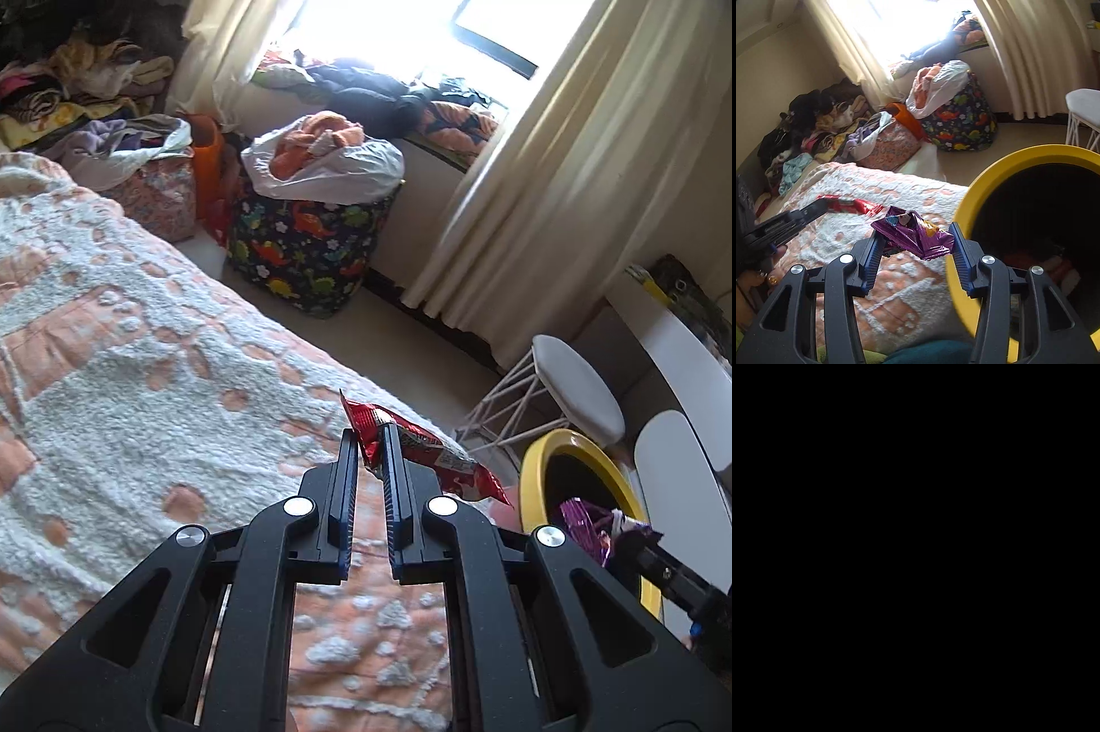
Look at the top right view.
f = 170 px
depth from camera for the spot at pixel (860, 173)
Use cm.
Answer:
I'd estimate 47.7 cm.
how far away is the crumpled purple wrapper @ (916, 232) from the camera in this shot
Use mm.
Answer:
The camera is 104 mm from the crumpled purple wrapper @ (916, 232).
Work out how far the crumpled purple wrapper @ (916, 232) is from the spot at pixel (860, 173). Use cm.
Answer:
The distance is about 41.3 cm.
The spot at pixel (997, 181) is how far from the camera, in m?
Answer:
0.206 m, roughly.
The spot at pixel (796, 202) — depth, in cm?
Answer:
It's roughly 60.8 cm from the lens.
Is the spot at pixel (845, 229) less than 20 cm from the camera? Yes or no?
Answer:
no
